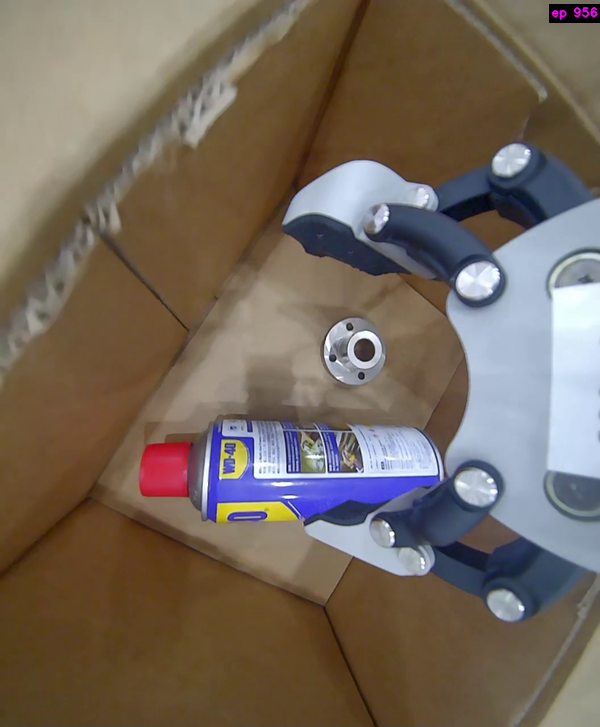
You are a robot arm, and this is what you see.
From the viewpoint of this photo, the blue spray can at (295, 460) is 16 cm away.
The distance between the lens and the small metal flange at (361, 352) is 22 cm.
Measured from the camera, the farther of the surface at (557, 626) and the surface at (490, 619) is the surface at (490, 619).
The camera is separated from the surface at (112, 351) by 10 cm.
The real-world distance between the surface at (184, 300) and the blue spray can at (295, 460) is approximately 11 cm.
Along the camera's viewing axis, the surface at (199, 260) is 13 cm out.
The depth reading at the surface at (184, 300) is 15 cm.
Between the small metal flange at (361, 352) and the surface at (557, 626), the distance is 18 cm.
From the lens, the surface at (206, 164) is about 8 cm away.
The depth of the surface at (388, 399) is 24 cm.
